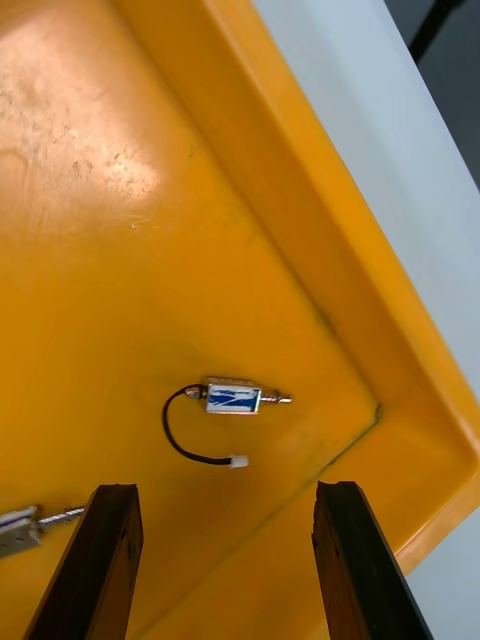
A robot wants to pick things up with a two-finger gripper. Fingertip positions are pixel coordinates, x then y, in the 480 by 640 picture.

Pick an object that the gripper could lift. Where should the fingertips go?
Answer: [[215, 426], [224, 359]]

